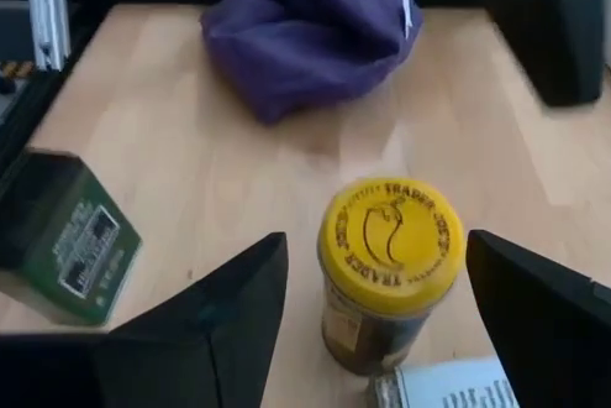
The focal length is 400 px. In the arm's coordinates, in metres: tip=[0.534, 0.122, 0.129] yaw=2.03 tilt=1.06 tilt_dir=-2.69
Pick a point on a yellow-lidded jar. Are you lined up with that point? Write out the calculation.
Yellow-lidded jar: pixel (391, 234)
Spot straight below the gripper: (369, 286)
Error right in the picture ~ 0.008 m
Error up in the picture ~ 0.017 m
Picture right, in the arm's axes = (cos(yaw), sin(yaw)) = (cos(2.03), sin(2.03)) = (-0.443, 0.896)
Picture up, in the arm's axes = (-sin(yaw), cos(yaw)) = (-0.896, -0.443)
Move = error right * picture right + error up * picture up = 0.008 * (-0.443, 0.896) + 0.017 * (-0.896, -0.443) = (-0.019, 0.000) m
Goal = tip + move = (0.534, 0.122) + (-0.019, 0.000) = (0.515, 0.122) m
Distance to move = sqrt((-0.019)**2 + 0.000**2) = 0.019 m
Lined up (within 0.02 m)? 0.019 < 0.02, so yes
